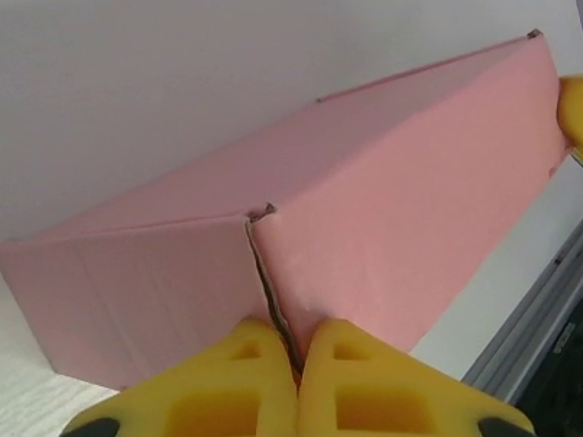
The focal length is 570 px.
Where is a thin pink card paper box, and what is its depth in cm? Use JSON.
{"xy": [358, 211], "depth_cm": 10.4}
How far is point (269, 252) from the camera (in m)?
0.087
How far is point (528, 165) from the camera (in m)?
0.167
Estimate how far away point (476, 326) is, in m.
0.337
